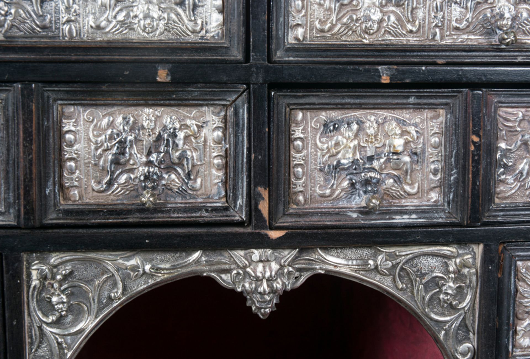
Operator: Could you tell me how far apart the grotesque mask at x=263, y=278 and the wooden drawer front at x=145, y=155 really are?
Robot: About 0.111 metres.
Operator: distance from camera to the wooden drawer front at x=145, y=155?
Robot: About 0.394 metres.
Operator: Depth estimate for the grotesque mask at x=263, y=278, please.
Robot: About 0.403 metres.
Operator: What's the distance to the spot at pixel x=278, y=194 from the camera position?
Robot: About 0.401 metres.
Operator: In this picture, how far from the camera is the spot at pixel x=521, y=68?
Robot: About 0.409 metres.
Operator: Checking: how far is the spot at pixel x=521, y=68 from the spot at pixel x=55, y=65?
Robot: About 0.304 metres.
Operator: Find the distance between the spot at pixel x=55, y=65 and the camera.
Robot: About 0.386 metres.
